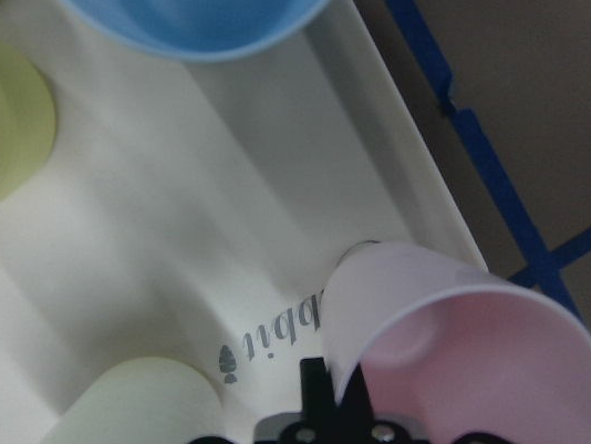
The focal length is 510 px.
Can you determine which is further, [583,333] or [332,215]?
[332,215]

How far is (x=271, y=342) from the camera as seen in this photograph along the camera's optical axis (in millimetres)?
217

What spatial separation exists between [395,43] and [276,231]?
8.8 centimetres

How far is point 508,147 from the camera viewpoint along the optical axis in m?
0.212

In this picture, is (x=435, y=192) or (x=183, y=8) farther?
(x=435, y=192)

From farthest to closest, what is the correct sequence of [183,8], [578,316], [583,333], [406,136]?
[578,316] → [406,136] → [183,8] → [583,333]

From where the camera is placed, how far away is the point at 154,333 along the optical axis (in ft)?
0.693

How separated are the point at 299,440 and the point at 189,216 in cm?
11.1

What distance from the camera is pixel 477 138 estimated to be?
210 millimetres

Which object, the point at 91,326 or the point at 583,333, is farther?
the point at 91,326

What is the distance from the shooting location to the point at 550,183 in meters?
0.218

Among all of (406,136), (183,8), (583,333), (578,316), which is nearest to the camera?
(583,333)

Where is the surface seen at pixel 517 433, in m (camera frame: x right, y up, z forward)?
(0.070, -0.066, 0.164)

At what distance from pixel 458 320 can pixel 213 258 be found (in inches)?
4.00

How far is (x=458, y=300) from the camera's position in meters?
0.208

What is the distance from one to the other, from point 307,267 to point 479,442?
11.2 cm

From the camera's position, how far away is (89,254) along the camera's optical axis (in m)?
0.202

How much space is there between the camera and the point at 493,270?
224 millimetres

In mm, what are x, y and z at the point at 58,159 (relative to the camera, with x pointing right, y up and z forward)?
(-90, 23, 192)

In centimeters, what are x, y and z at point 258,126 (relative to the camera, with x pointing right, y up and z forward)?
(-1.4, 3.7, 19.7)

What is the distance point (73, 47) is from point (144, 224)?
70mm

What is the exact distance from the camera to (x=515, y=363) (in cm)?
17.6

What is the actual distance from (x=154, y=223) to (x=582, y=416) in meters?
0.157
